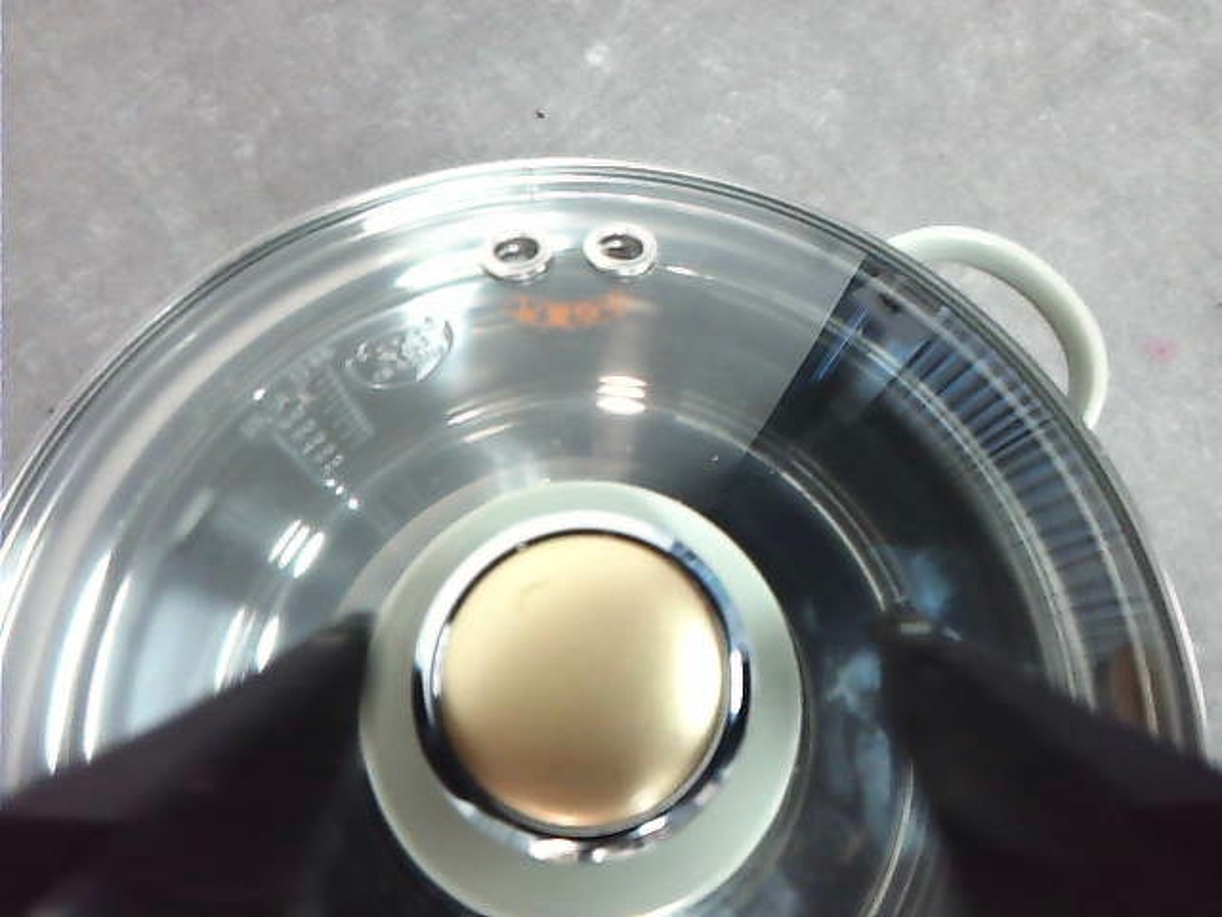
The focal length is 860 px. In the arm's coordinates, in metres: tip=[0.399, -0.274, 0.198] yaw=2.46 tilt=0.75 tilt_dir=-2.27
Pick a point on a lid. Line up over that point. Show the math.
Lid: at (575, 383)
Spot straight below the gripper: (625, 635)
Gap right in the image ≈ -0.011 m
Gap up in the image ≈ 0.076 m
Image right, in the arm's axes = (cos(yaw), sin(yaw)) = (cos(2.46), sin(2.46)) = (-0.777, 0.630)
Image up, in the arm's axes = (-sin(yaw), cos(yaw)) = (-0.630, -0.777)
Move = gap right × image right + gap up × image up = -0.011 × (-0.777, 0.630) + 0.076 × (-0.630, -0.777) = (-0.039, -0.066) m
Goal = tip + move = (0.399, -0.274) + (-0.039, -0.066) = (0.360, -0.340) m
Length of the move = √((-0.039)² + (-0.066)²) = 0.077 m
Lined up before the move (within 0.02 m)? 0.077 ≥ 0.02, so no
